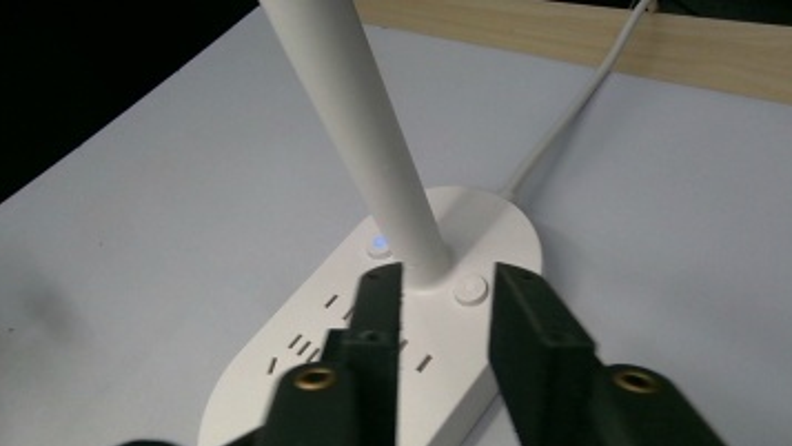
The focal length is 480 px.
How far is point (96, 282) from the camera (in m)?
0.34
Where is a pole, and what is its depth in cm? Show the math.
Location: (362, 123)
Opposite edges: (335, 148), (395, 118)
Size in pixels = √((395 - 335)² + (148 - 118)²) = 67 px
Real size ≈ 2.1 cm
Distance from the camera = focal length × real size / size in pixels = 480 × 2.1 / 67 = 15.0 cm
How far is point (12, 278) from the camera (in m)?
0.37
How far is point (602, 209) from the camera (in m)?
0.24
